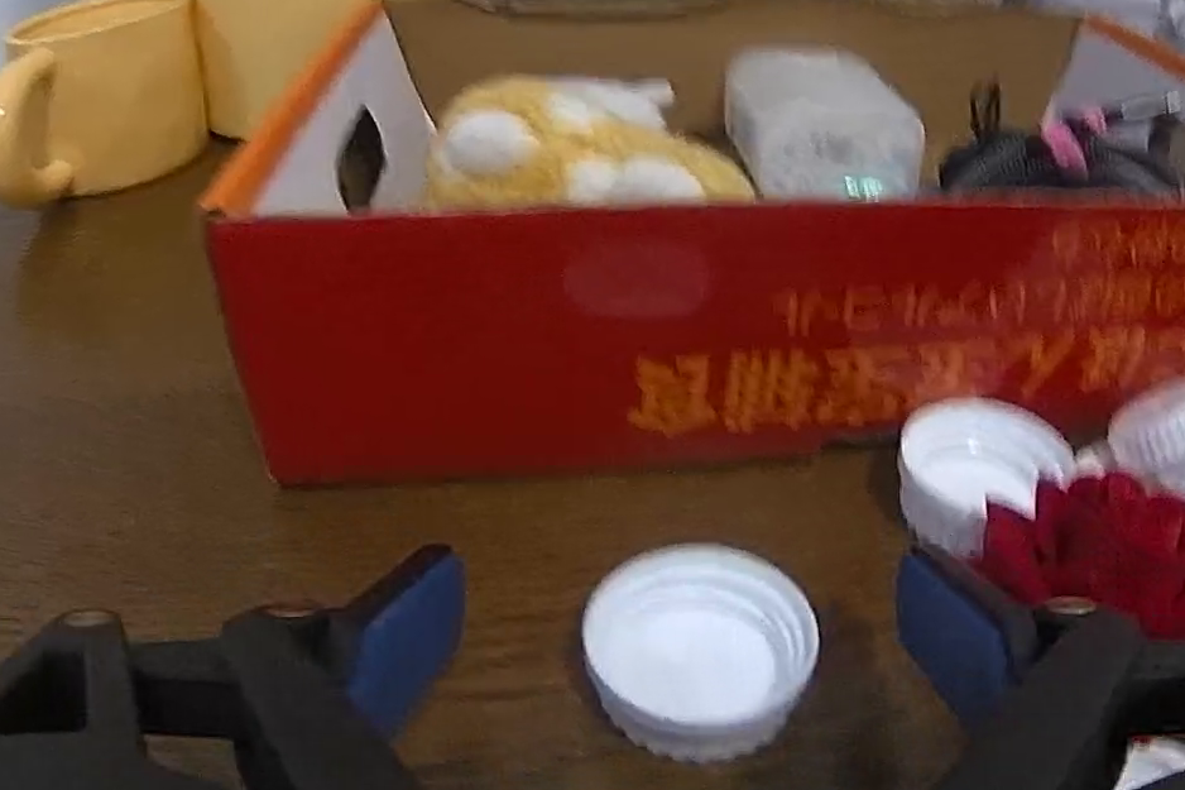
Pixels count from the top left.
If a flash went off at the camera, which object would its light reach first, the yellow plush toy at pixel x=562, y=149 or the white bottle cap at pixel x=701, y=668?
The white bottle cap
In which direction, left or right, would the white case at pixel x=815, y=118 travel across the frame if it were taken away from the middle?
Right
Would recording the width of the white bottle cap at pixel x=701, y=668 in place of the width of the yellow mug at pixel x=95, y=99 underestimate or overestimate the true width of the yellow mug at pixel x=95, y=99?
Underestimate
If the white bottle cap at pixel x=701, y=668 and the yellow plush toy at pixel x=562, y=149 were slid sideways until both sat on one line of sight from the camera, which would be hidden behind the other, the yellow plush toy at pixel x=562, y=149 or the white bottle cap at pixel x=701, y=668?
The yellow plush toy
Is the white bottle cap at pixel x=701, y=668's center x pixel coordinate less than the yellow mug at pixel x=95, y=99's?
No
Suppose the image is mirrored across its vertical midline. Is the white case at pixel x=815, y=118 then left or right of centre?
Left
